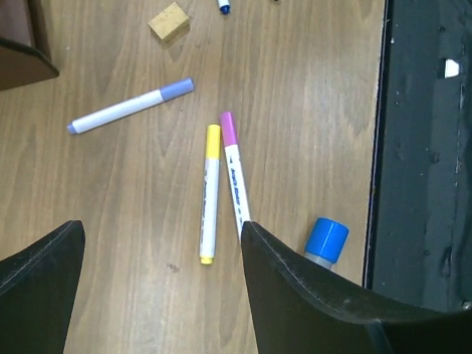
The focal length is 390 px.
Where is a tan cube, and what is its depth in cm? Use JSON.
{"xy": [168, 22], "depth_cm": 36.2}
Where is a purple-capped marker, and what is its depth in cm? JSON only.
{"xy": [131, 106], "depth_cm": 36.4}
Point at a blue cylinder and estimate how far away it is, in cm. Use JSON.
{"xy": [324, 239], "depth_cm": 31.5}
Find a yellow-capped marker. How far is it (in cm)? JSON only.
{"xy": [210, 194], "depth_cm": 34.6}
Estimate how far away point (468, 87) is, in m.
0.34
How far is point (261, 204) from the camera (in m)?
0.35
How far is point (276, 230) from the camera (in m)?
0.34
